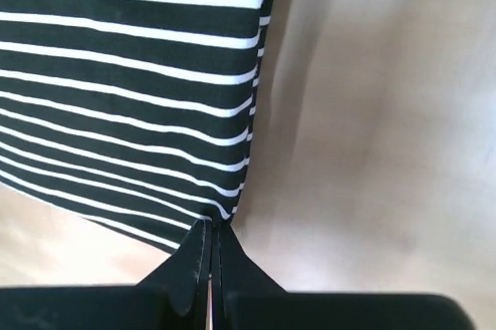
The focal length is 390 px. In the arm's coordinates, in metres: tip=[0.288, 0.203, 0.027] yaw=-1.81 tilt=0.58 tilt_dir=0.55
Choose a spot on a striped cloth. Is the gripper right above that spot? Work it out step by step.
Striped cloth: pixel (82, 71)
Going straight down, the gripper lands at: (228, 210)
Gap right in the picture ≈ -0.055 m
Gap up in the picture ≈ 0.053 m
Picture right, in the arm's axes = (cos(yaw), sin(yaw)) = (cos(-1.81), sin(-1.81)) = (-0.237, -0.972)
Picture up, in the arm's axes = (-sin(yaw), cos(yaw)) = (0.972, -0.237)
Move = gap right × picture right + gap up × picture up = -0.055 × (-0.237, -0.972) + 0.053 × (0.972, -0.237) = (0.065, 0.041) m
New position = tip + move = (0.288, 0.203) + (0.065, 0.041) = (0.353, 0.244) m
Distance to move = √(0.065² + 0.041²) = 0.077 m
Lined up (within 0.02 m)? 0.077 ≥ 0.02, so no
